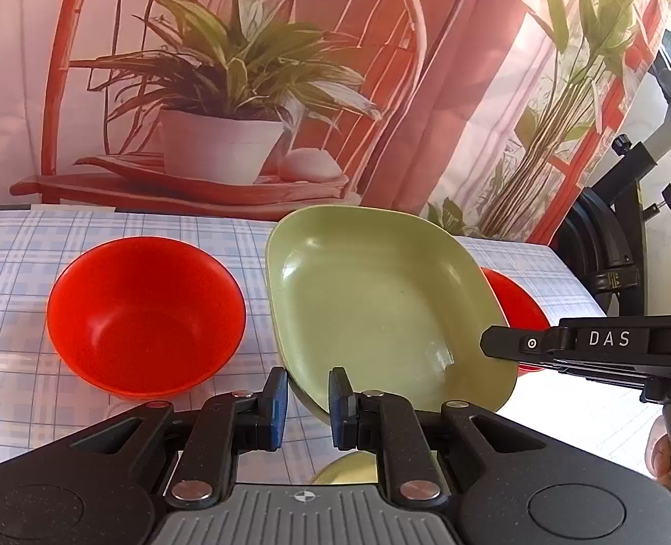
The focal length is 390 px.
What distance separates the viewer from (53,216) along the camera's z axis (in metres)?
0.28

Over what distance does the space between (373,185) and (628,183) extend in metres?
0.62

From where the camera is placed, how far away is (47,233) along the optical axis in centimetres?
26.2

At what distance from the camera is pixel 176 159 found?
393mm

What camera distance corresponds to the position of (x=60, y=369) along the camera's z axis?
0.19 m

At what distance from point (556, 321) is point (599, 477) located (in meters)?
0.43

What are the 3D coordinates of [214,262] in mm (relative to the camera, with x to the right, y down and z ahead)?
(-76, -6, 236)

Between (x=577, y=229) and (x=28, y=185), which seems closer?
(x=28, y=185)

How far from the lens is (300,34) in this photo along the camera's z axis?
1.110ft

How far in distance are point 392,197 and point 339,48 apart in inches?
9.92

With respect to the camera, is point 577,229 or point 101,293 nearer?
point 101,293

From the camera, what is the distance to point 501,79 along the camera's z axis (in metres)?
0.45

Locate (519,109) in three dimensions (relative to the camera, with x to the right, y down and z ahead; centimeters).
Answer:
(27.9, -24.3, 49.9)

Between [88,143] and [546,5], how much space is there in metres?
0.59

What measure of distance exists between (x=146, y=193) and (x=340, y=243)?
0.29 metres

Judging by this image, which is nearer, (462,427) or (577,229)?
(462,427)

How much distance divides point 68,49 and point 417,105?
0.41 m

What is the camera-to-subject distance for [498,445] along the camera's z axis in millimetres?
78

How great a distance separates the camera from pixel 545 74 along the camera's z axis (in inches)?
18.04

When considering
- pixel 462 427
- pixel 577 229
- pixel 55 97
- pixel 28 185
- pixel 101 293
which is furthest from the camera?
pixel 577 229

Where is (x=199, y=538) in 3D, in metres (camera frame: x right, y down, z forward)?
(-0.019, 0.040, 0.045)

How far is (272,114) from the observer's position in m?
0.40

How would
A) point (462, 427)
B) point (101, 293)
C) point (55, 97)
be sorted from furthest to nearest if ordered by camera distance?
1. point (55, 97)
2. point (101, 293)
3. point (462, 427)
